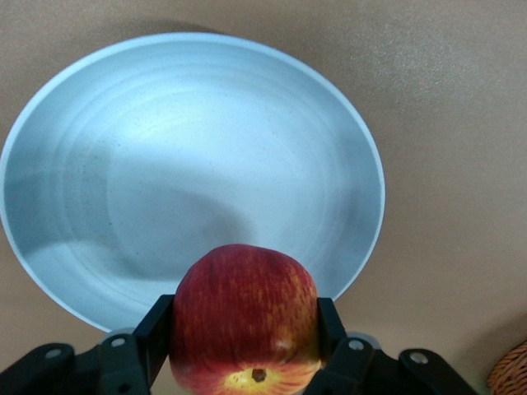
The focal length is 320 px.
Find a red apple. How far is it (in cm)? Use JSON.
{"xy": [245, 317], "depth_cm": 11.8}
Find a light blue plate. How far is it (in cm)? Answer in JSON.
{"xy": [164, 164], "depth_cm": 17.4}
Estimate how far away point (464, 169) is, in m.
0.21
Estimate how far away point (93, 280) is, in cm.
19.7
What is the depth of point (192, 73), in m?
0.15
